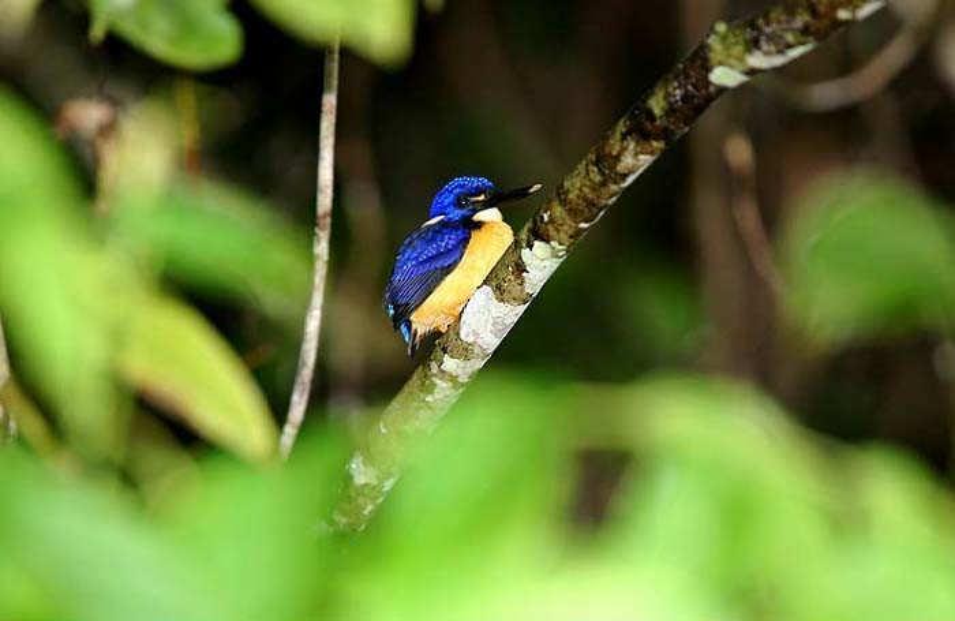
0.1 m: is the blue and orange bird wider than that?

No.

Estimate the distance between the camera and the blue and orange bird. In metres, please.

1.62 m.

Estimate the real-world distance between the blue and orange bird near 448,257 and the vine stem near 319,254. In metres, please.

0.32 m.

